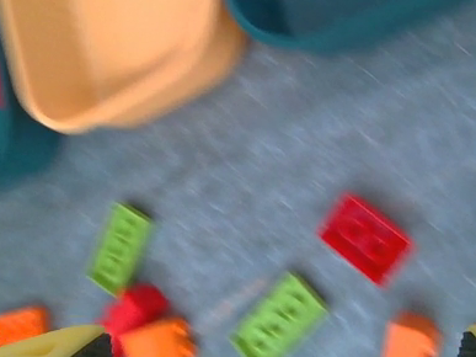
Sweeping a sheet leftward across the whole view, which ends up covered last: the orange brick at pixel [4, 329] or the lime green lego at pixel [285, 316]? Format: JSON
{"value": "the orange brick"}
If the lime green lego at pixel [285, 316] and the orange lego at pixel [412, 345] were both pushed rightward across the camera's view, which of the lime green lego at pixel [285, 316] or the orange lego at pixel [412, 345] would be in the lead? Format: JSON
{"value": "the orange lego"}
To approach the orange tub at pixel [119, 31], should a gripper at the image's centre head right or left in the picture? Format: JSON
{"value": "left"}
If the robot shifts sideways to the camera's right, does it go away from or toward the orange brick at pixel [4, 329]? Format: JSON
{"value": "away from"}
